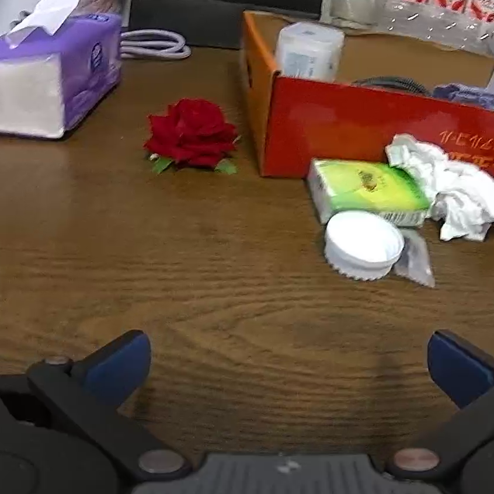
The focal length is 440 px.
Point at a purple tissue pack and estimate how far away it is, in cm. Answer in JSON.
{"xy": [40, 87], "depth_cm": 25.7}
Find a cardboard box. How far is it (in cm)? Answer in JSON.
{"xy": [299, 121], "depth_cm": 26.0}
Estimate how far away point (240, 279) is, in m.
0.208
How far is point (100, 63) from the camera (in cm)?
32.3
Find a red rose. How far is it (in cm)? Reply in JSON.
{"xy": [192, 134], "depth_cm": 26.9}
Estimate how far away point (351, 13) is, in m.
0.608
